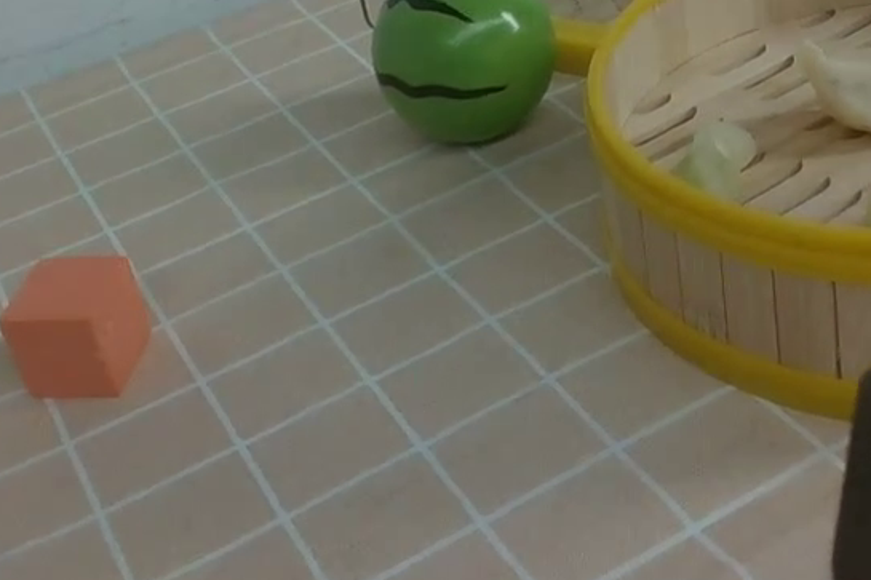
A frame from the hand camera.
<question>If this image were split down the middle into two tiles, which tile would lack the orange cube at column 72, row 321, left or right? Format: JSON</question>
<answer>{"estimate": "right"}</answer>
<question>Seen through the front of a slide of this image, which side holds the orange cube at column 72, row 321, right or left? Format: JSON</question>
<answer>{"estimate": "left"}</answer>
